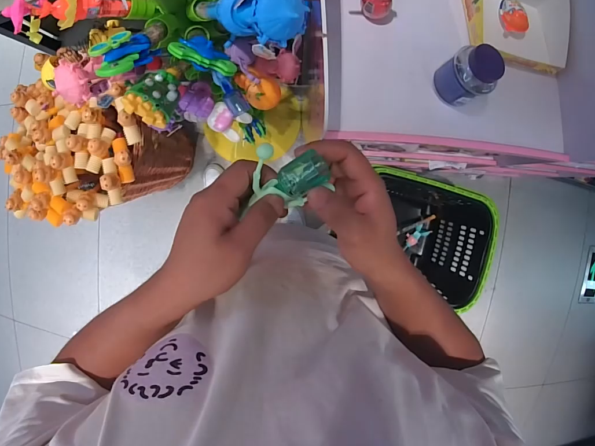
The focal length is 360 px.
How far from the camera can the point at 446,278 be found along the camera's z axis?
1165 mm

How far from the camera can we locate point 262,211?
27.9 centimetres

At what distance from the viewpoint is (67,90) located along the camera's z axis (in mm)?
316

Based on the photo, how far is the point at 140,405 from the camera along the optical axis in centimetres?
20.2

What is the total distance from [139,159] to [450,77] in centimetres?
68.9

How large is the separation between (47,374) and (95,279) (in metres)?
1.297

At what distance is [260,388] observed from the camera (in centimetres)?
23.5

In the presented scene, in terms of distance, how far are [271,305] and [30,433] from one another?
245mm

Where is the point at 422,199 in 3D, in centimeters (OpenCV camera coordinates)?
(49.0, -8.8, 133.2)

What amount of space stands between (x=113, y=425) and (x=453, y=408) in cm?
25.0

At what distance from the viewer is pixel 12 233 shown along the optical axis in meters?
1.352

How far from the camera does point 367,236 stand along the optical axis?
29.6cm

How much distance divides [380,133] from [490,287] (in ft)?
4.103

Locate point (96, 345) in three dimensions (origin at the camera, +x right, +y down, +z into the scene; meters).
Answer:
(-0.192, 0.122, 0.293)

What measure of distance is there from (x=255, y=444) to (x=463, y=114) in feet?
1.616

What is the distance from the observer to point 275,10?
0.265 meters

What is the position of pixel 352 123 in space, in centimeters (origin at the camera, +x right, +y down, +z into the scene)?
(8.0, -13.6, 47.8)

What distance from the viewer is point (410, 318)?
359 mm
